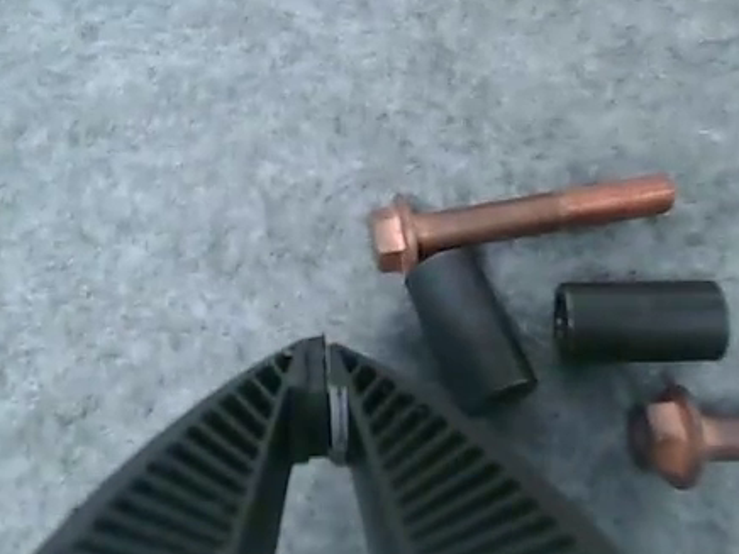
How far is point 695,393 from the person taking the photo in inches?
6.81

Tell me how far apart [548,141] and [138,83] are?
0.117 meters

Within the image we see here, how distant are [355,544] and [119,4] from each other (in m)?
0.172

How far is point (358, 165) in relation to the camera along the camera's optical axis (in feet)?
0.664

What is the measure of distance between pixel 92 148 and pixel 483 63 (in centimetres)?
11.2

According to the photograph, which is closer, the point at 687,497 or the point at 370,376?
the point at 370,376

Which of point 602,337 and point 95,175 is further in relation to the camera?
point 95,175

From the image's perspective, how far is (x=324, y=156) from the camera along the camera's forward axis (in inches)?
8.03

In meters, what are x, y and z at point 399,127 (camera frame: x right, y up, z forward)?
(0.008, 0.041, 0.206)

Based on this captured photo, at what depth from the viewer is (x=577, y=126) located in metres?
0.202

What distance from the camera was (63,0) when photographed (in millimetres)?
234

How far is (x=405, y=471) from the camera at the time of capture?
9.8cm

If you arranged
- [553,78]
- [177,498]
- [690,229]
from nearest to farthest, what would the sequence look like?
[177,498], [690,229], [553,78]

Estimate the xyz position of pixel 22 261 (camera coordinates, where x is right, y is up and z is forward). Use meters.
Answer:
(-0.089, 0.004, 0.198)

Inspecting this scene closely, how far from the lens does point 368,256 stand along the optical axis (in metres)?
0.192

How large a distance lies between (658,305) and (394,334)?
0.060m

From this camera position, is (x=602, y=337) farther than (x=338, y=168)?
No

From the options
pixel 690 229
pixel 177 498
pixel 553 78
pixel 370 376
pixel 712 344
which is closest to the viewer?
pixel 177 498

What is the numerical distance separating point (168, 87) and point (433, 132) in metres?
0.078

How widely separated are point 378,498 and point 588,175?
0.413ft

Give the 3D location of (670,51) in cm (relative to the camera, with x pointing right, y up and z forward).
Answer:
(8.4, 6.3, 20.9)

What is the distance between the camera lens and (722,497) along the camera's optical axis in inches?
6.48

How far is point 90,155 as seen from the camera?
210 mm
